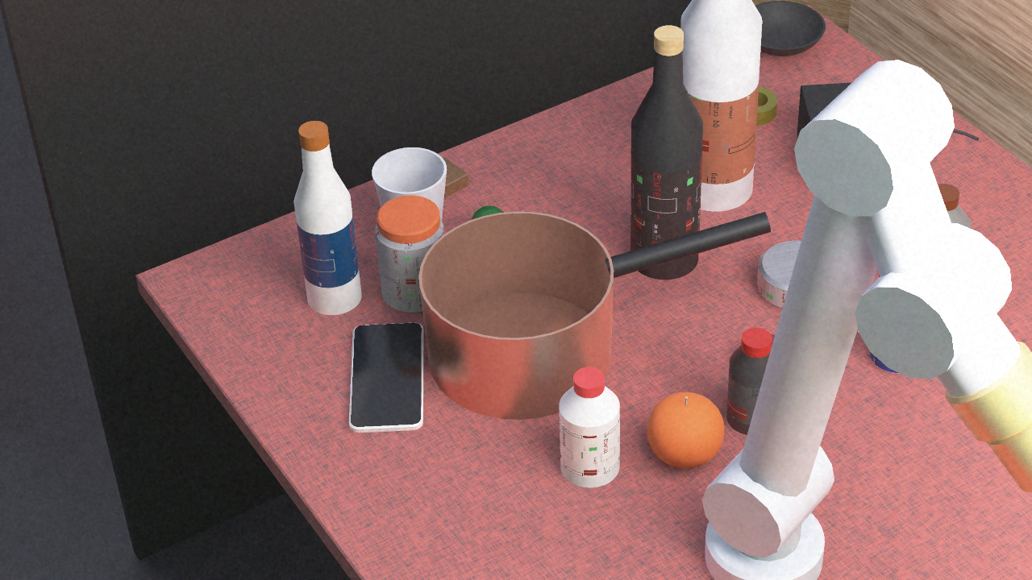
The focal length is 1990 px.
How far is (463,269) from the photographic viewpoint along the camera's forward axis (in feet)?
7.019

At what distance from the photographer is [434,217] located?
6.945 feet

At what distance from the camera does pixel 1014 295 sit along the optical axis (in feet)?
7.098

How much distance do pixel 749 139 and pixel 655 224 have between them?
0.172 meters

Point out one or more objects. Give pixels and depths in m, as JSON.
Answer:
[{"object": "bottle", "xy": [746, 377], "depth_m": 1.970}]

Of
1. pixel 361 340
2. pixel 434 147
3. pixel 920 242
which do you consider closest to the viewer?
pixel 920 242

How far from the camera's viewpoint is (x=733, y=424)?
2.024 metres

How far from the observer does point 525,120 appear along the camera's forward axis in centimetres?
243.0

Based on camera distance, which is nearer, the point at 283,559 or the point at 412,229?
the point at 412,229

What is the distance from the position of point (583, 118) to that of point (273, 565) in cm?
86.5

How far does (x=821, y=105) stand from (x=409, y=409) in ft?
2.057

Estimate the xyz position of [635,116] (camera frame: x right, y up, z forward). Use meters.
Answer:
(0.126, 0.183, 2.101)

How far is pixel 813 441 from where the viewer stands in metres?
1.735

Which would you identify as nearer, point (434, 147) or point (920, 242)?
point (920, 242)

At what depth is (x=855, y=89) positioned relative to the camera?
1.496m

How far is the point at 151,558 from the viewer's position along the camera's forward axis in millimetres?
2888

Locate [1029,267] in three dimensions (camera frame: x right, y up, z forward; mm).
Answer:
(565, 25, 2197)

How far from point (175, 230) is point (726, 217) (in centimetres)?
74.1
